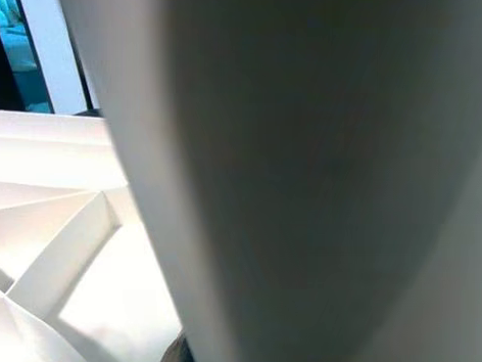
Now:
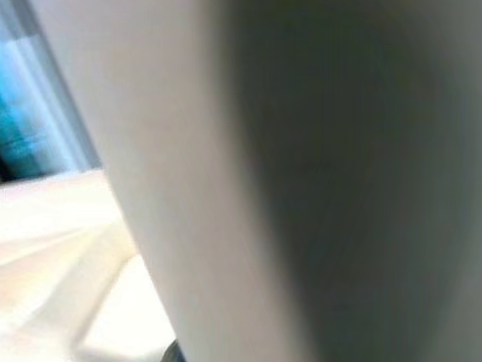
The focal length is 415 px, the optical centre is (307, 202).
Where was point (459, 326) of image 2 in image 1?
out of view
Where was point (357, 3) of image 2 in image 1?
out of view
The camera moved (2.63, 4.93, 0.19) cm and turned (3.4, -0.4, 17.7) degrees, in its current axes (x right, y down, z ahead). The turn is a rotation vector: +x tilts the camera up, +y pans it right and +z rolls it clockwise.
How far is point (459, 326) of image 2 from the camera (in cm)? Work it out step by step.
Match in image 1: out of view, so can't triangulate
Depth ≈ 4.6 cm
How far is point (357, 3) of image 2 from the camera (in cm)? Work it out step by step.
Match in image 1: out of view, so can't triangulate
Depth ≈ 3.6 cm
